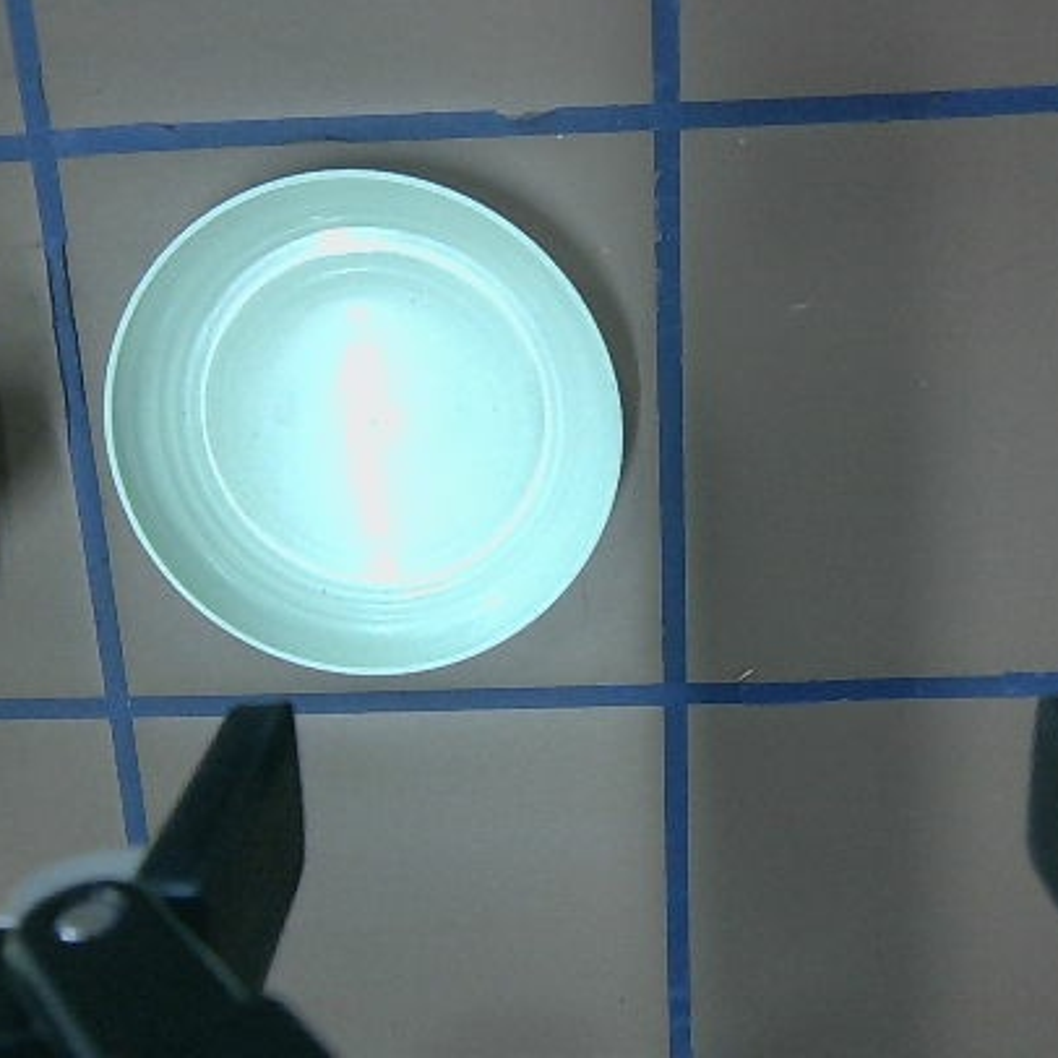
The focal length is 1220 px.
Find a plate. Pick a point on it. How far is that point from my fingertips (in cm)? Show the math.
Where the fingertips would meet: pixel (663, 725), depth: about 15.9 cm
Plate: pixel (366, 420), depth: about 48.0 cm
Forward = object depth - fingertip depth = 48.0 - 15.9 = 32.1 cm
Right of the fingertips: about -9.4 cm
Down from the fingertips: about -4.2 cm
Distance = sqrt(forward^2 + right^2 + down^2) = sqrt(32.1^2 + (-9.4)^2 + (-4.2)^2) = 33.7 cm
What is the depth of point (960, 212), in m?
0.461
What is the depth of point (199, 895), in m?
0.109
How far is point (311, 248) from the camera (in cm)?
46.0
